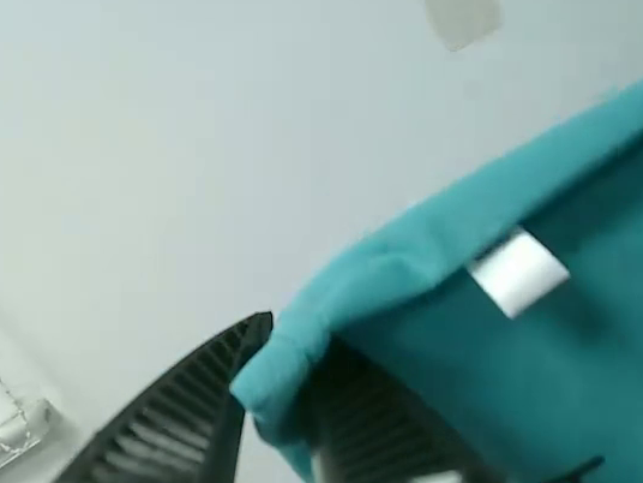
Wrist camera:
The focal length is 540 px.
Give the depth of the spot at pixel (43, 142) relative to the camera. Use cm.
Around 48 centimeters

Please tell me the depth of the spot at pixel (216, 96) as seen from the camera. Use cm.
Around 49 centimeters

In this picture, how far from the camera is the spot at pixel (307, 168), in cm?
Around 50 centimeters

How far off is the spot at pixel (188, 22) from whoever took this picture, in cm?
Around 48 centimeters

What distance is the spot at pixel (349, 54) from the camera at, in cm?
Around 49 centimeters

